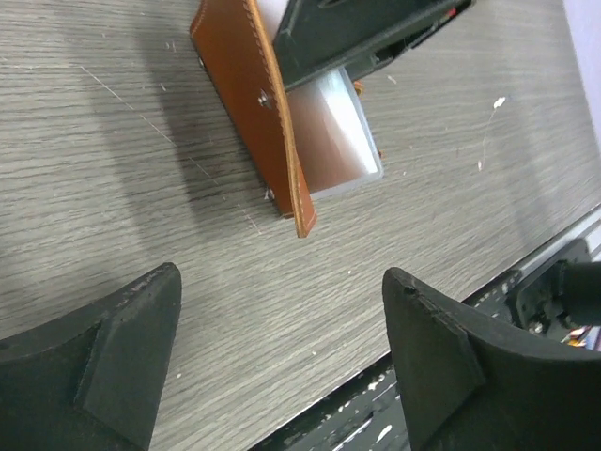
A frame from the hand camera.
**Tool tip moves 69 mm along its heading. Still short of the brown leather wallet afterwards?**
yes

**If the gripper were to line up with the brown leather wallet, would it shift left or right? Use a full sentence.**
In the photo, the brown leather wallet is found to the left of the gripper.

